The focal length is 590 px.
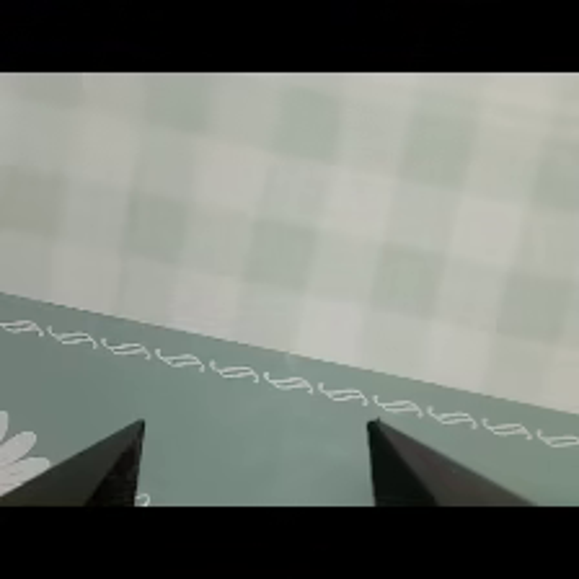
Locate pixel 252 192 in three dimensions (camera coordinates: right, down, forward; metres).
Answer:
(0.000, -0.082, 0.375)

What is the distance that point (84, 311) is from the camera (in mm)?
382

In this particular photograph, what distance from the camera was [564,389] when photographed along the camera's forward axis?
38.3 cm

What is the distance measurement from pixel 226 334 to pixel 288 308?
43 mm

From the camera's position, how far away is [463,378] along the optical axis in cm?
38.4

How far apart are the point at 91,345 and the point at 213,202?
0.12 metres

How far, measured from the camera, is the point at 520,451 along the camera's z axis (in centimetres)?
38.8

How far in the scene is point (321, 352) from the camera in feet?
1.26

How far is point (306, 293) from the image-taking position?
0.38m

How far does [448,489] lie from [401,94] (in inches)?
11.53

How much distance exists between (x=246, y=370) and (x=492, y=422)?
0.16 meters

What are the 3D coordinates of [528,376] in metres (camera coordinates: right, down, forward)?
(0.178, 0.035, 0.382)

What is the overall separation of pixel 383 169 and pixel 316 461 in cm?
19.4

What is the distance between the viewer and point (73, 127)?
1.225 feet

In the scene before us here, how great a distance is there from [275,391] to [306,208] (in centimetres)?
12.0

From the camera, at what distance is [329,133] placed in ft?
1.21

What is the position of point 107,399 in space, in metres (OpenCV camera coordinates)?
(-0.095, 0.051, 0.389)

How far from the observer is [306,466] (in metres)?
0.39
